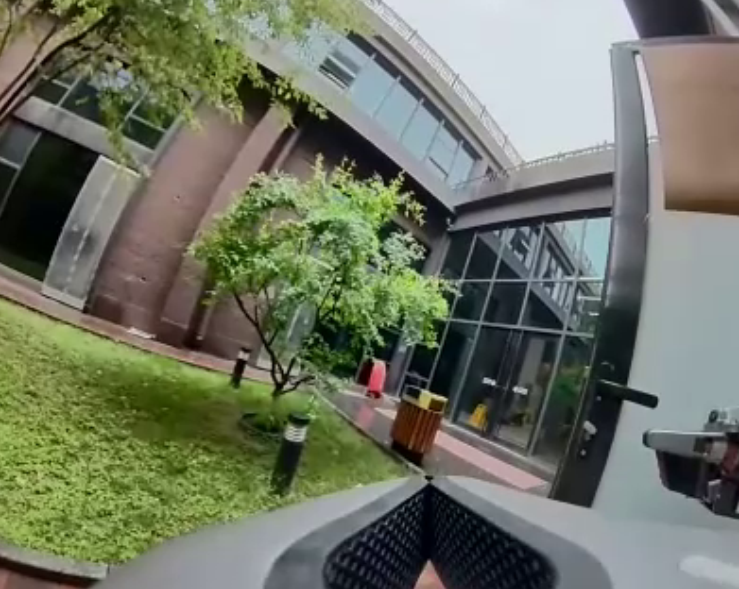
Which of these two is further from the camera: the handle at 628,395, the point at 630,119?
The point at 630,119
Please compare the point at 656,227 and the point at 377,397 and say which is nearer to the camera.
The point at 656,227
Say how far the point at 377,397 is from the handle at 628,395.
About 21 ft
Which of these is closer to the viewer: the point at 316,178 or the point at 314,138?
The point at 316,178
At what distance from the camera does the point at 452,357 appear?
About 21 ft
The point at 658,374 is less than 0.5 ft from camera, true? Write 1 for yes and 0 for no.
0
